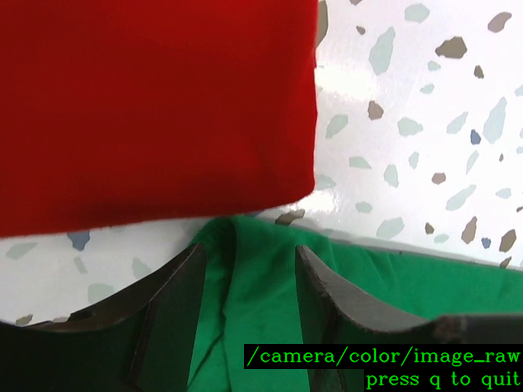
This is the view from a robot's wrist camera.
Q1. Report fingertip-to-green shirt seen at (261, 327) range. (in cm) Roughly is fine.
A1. 7 cm.

